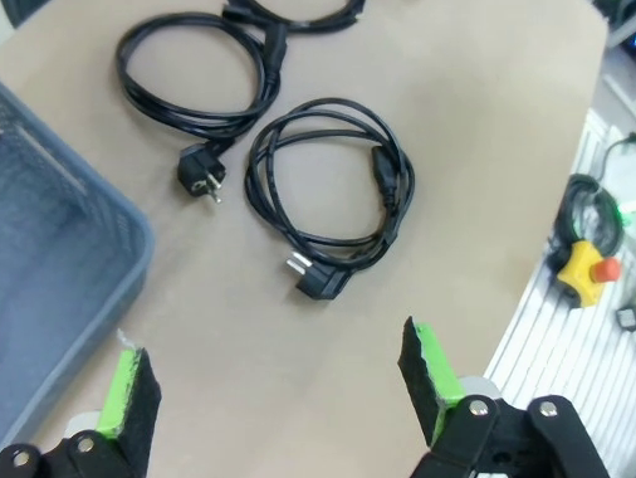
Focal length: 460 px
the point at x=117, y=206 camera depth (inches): 9.8
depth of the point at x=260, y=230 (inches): 15.5
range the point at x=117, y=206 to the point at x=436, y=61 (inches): 16.1
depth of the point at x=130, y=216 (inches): 9.8
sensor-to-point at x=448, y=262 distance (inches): 17.5
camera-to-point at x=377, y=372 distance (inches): 15.7
